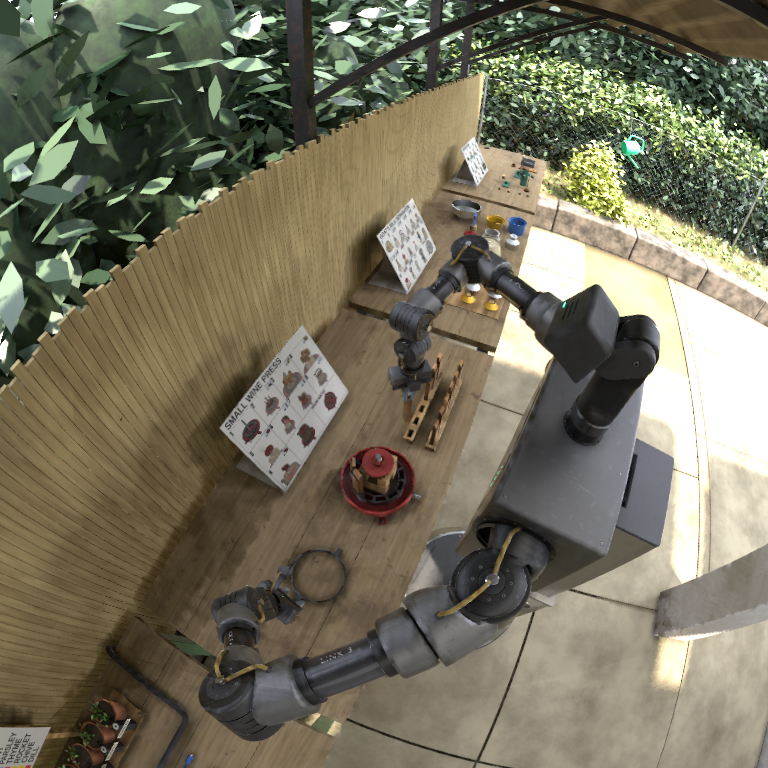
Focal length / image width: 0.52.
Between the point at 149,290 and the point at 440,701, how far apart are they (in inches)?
72.45

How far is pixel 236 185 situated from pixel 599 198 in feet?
12.935

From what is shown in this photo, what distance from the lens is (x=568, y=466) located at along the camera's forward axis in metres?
0.493

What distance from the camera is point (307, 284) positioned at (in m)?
1.417

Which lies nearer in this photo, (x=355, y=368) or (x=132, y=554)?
(x=132, y=554)

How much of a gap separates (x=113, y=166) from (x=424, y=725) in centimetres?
282.1

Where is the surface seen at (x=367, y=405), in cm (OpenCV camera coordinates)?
(-5.6, 7.3, 134.3)

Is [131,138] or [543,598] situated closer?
[543,598]

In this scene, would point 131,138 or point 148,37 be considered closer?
point 148,37

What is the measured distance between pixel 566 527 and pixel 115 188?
2.061 metres

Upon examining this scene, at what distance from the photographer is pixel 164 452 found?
3.119 feet

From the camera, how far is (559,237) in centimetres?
365.5

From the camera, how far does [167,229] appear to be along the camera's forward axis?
0.729 m

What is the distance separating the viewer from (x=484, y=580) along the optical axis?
0.432 metres

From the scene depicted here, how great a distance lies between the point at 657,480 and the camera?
0.541 metres

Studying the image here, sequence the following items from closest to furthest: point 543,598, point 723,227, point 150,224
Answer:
point 543,598 < point 150,224 < point 723,227

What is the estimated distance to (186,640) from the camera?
1.062m

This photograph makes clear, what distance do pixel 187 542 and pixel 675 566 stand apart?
2.367m

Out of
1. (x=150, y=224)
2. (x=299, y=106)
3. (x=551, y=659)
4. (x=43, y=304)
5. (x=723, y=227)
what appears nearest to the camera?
(x=299, y=106)

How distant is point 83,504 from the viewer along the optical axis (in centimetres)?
69.8

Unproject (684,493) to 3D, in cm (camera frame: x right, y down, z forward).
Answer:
(187.3, 68.2, 190.6)

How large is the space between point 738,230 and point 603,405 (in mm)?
5885

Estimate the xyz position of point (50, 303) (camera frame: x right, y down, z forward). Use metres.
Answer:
(-1.435, -0.346, 1.255)
